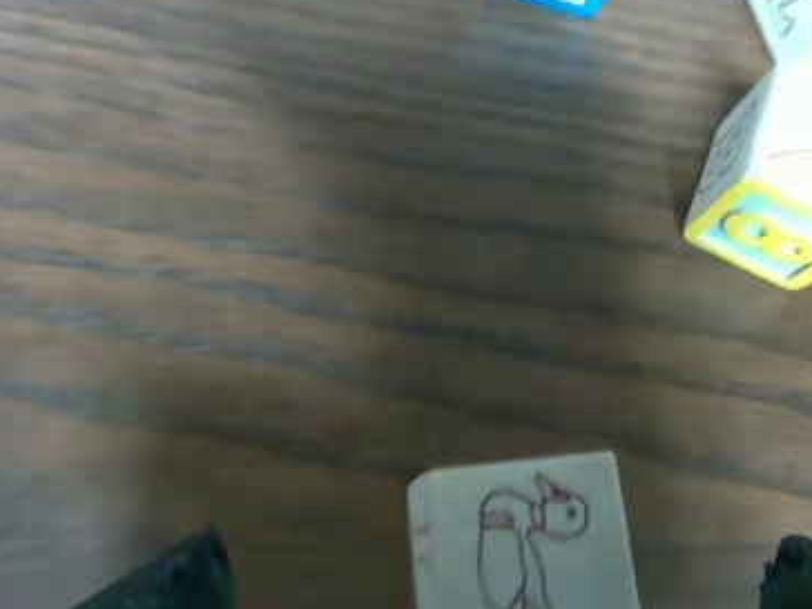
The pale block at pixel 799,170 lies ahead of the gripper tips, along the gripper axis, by 67mm.
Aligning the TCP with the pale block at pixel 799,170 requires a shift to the right.
